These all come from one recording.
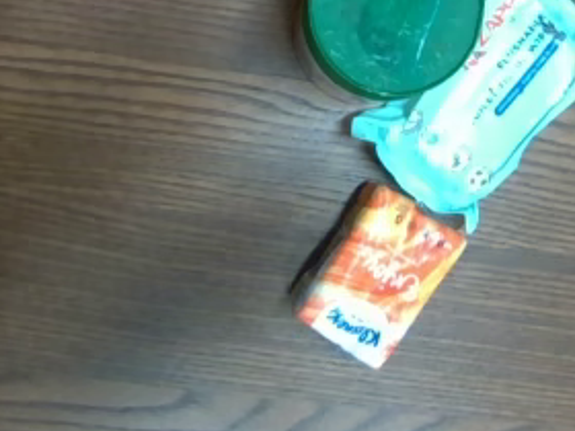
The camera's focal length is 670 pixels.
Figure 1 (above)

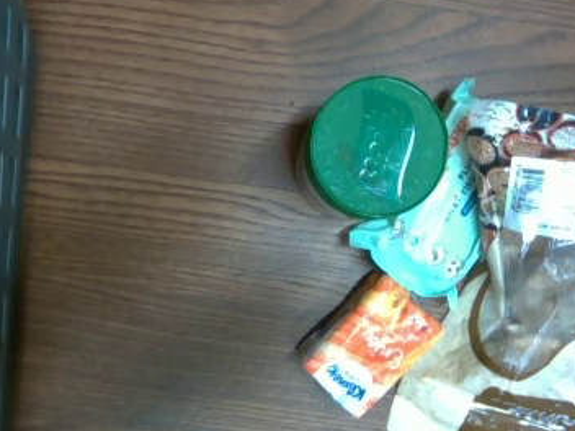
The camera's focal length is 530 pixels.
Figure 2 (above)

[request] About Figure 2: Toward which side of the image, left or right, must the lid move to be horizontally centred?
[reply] Left.
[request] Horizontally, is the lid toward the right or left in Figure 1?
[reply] Right.
